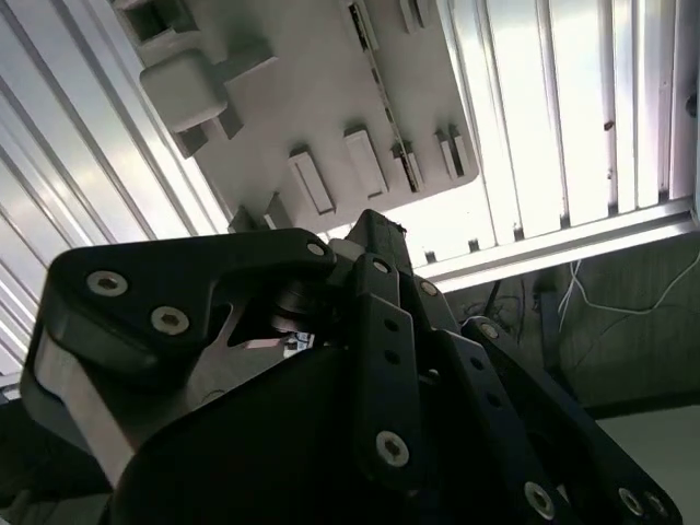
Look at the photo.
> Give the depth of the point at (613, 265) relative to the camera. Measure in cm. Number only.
134
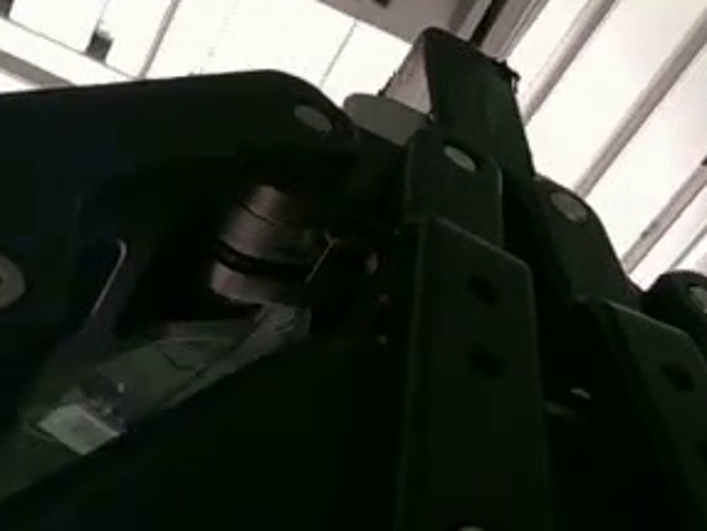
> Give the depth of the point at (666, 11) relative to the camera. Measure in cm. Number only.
35
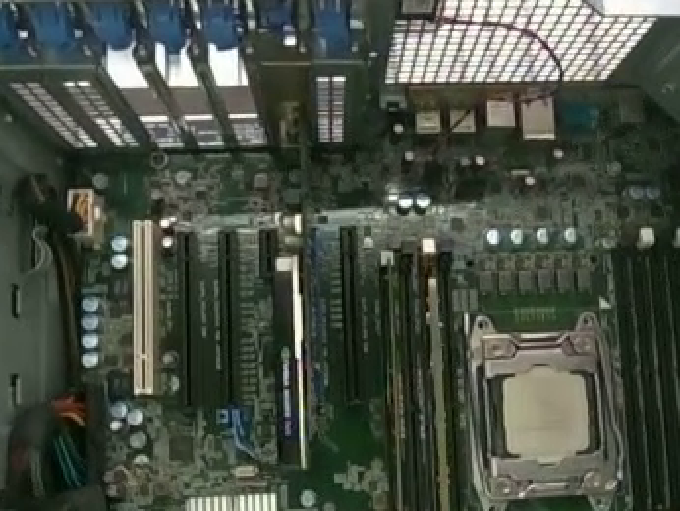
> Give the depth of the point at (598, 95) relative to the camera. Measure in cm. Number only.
40
